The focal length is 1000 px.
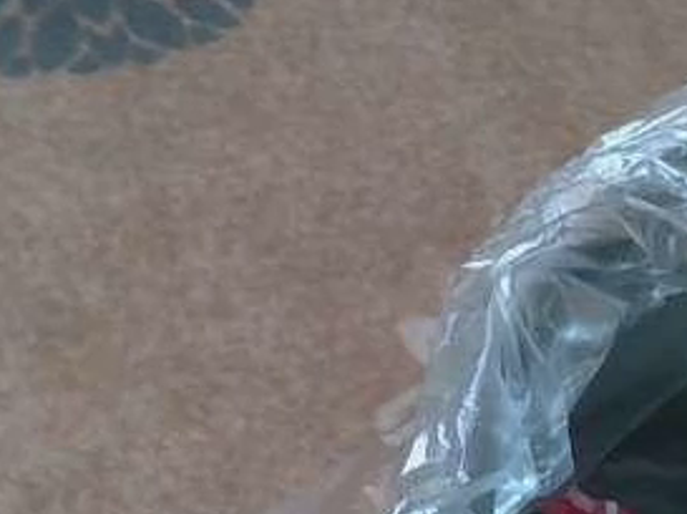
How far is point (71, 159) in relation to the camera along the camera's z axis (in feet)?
2.02

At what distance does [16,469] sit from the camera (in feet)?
1.66

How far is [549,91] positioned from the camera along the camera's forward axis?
70.3cm

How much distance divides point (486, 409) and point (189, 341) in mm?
428

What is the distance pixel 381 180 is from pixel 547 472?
499 millimetres

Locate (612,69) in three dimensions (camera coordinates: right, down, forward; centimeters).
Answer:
(19.4, -13.3, 72.4)

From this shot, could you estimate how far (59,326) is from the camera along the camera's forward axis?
0.55m

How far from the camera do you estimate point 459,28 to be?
0.72 meters

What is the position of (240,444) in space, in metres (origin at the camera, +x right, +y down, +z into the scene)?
(-0.055, 0.102, 0.530)

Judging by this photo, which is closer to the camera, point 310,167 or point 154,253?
point 154,253

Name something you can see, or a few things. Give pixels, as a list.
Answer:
- clear plastic bag (564, 351)

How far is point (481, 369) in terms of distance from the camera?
0.484ft

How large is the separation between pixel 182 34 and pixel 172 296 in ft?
0.67

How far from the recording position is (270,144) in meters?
0.64

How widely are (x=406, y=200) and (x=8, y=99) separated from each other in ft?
0.84

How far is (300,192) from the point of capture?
0.63 metres

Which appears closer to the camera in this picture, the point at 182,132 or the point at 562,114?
the point at 182,132
